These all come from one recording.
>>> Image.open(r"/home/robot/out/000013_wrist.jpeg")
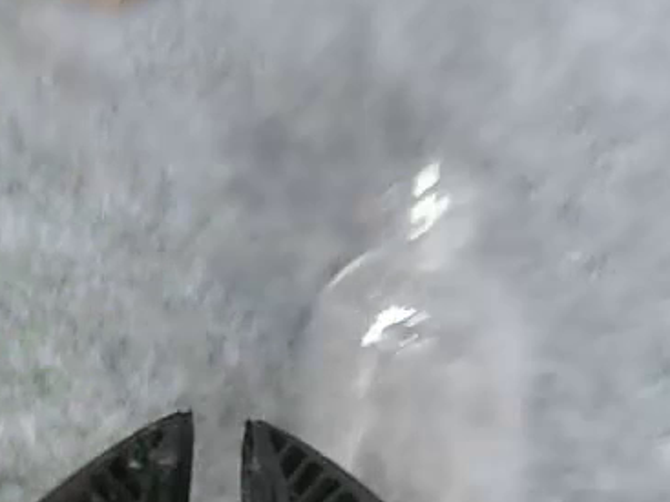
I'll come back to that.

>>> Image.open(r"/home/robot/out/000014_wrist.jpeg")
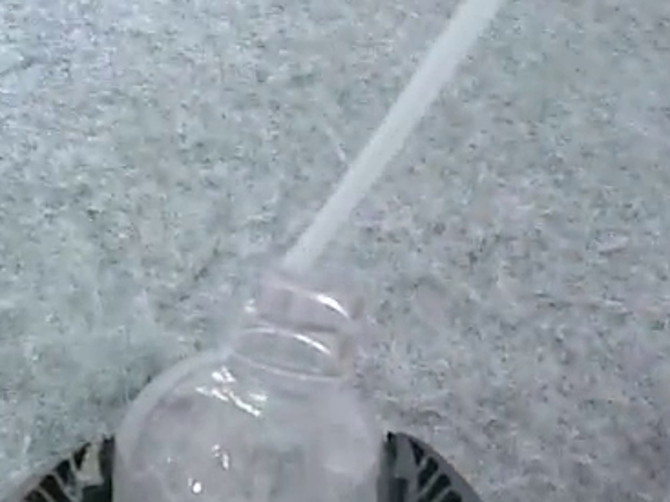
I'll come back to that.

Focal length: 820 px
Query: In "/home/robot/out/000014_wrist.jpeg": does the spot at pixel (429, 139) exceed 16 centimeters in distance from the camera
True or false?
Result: True
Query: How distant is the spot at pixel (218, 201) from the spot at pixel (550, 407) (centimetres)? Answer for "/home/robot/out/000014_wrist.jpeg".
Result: 12.6
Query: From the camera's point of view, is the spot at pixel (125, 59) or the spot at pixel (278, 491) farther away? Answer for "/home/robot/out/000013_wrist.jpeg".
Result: spot at pixel (125, 59)
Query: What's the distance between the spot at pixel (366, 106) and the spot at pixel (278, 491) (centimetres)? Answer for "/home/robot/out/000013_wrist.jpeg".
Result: 9.9
